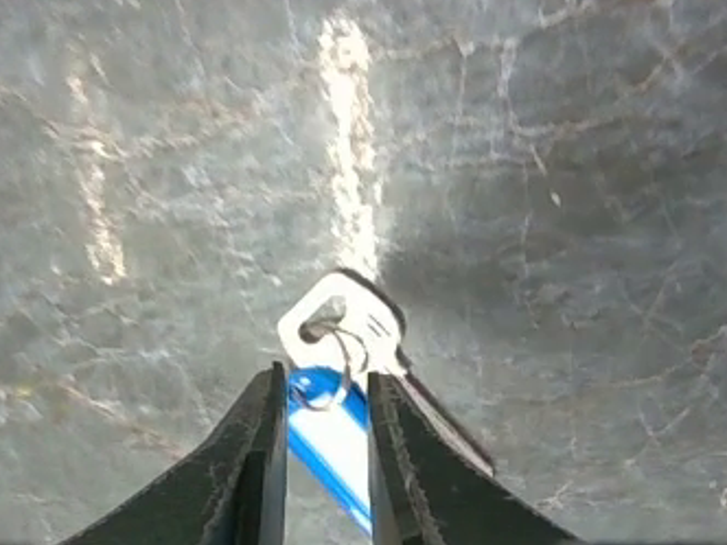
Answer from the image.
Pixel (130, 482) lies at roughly 21cm from the camera.
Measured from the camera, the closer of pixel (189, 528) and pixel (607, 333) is pixel (189, 528).
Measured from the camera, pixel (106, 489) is 21cm away.
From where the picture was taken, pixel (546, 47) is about 14cm away.
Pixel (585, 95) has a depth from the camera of 14cm.
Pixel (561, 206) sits 15cm from the camera.
